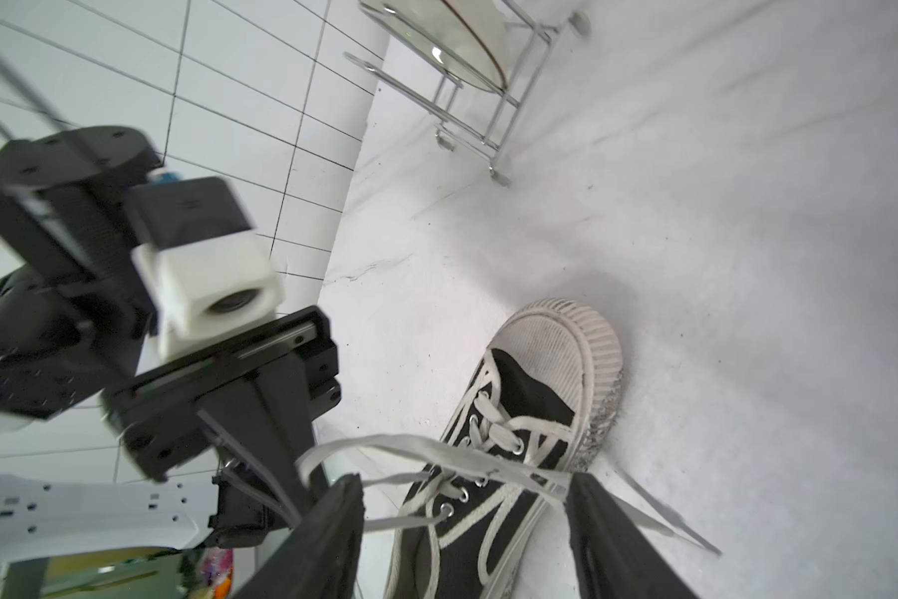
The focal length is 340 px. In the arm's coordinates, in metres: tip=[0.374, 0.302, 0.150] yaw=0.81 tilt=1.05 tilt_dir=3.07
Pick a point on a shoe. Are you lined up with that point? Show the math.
Shoe: at (534, 415)
Where the gripper would land, going straight down: (654, 450)
Offset right in the picture ≈ -0.053 m
Offset up in the picture ≈ 0.016 m
Picture right, in the arm's axes = (cos(yaw), sin(yaw)) = (cos(0.81), sin(0.81)) = (0.689, 0.724)
Picture up, in the arm's axes = (-sin(yaw), cos(yaw)) = (-0.724, 0.689)
Move = offset right × picture right + offset up × picture up = -0.053 × (0.689, 0.724) + 0.016 × (-0.724, 0.689) = (-0.048, -0.027) m
New position = tip + move = (0.374, 0.302) + (-0.048, -0.027) = (0.326, 0.275) m
Distance to move = √((-0.048)² + (-0.027)²) = 0.055 m
Lined up (within 0.02 m)? 0.055 ≥ 0.02, so no
